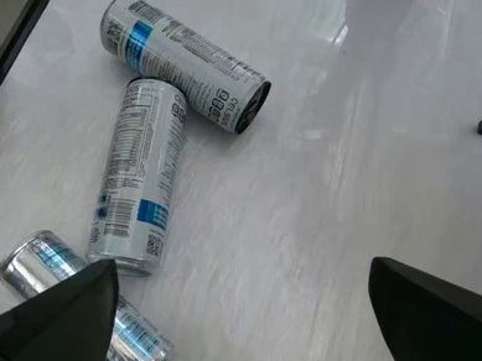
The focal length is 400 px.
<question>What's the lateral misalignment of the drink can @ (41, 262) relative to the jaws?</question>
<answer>left by 5.1 in</answer>
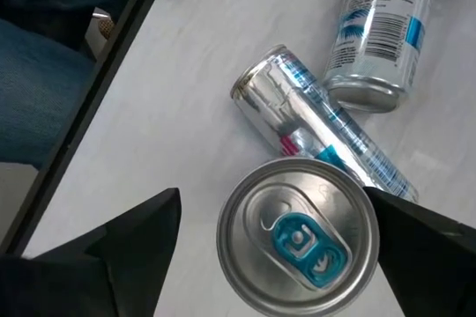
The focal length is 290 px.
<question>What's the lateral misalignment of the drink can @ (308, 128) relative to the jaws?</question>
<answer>right by 1.3 in</answer>
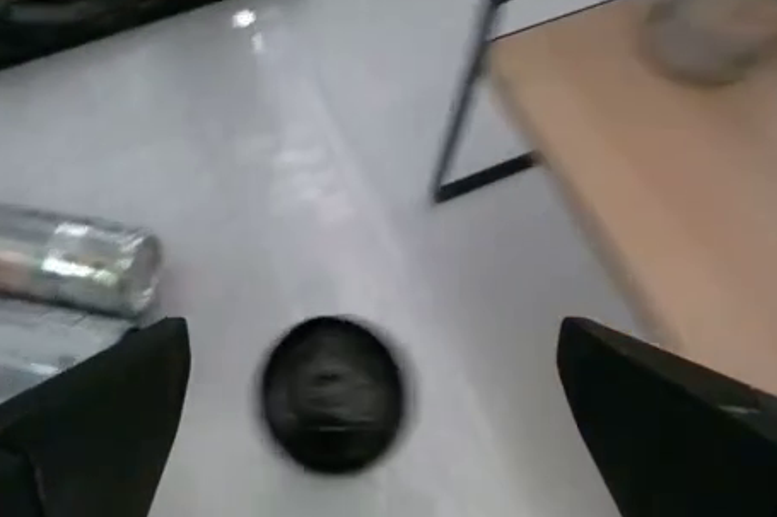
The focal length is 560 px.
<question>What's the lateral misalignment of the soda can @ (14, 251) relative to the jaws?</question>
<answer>left by 7.8 in</answer>
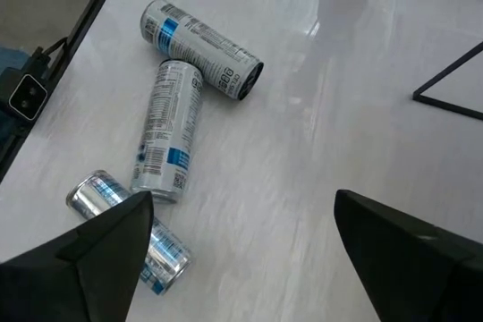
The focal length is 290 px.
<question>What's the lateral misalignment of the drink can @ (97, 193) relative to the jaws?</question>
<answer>left by 5.1 in</answer>
